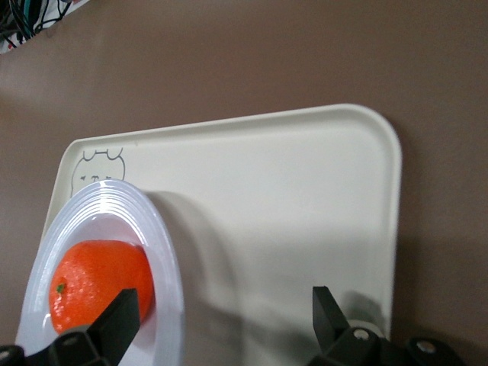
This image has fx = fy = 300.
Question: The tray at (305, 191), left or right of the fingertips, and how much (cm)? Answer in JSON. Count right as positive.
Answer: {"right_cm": 4.7}

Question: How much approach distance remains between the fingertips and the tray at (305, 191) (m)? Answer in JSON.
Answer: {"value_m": 0.019}

